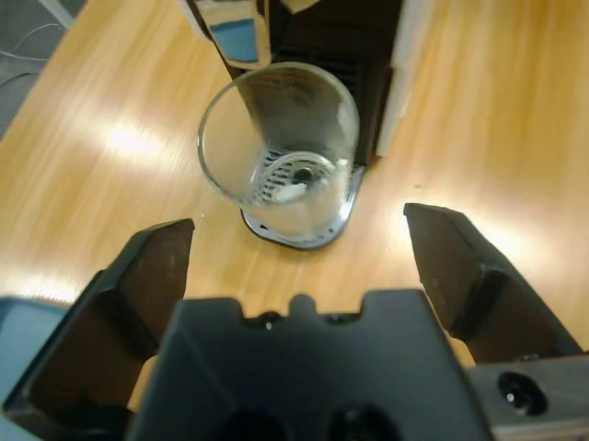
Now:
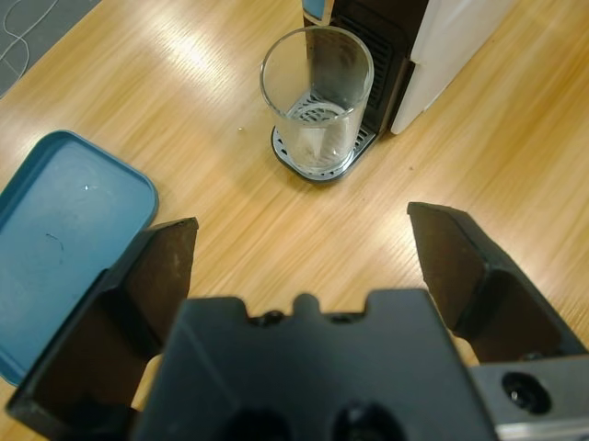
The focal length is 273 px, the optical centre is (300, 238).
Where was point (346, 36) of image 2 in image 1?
[295, 69]
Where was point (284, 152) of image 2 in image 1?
[264, 227]
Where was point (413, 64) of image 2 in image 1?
[392, 70]
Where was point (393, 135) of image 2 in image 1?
[380, 158]
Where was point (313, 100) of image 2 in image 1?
[275, 156]
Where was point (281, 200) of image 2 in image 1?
[280, 280]
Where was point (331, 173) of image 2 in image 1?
[331, 230]
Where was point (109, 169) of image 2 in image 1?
hidden
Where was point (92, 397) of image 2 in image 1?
on the gripper
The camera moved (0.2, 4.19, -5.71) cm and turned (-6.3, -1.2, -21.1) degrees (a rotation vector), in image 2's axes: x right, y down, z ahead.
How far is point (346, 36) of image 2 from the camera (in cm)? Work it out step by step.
In image 1: (295, 69)
Lens distortion: small
With the camera's turn undone = (295, 69) rotated by (6.3, 1.2, 21.1) degrees = (372, 36)
Parallax in x = 372 − 346 = 26 px
Pixels from centre = 372 − 300 = 72 px
Depth = (focal length × move right − pixels from centre × move ahead) ÷ parallax = (273 × 0.2 − 72 × (-5.71)) ÷ 26 = (54.6 − (-411.12)) ÷ 26 = 465.72 ÷ 26 = 17.9 cm
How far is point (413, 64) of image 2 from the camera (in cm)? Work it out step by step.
In image 1: (392, 70)
Lens distortion: small
With the camera's turn undone = (392, 70) rotated by (6.3, 1.2, 21.1) degrees = (470, 75)
Parallax in x = 470 − 413 = 57 px
Pixels from centre = 470 − 300 = 170 px
Depth = (focal length × move right − pixels from centre × move ahead) ÷ parallax = (273 × 0.2 − 170 × (-5.71)) ÷ 57 = (54.6 − (-970.7)) ÷ 57 = 1025.3 ÷ 57 = 18.0 cm
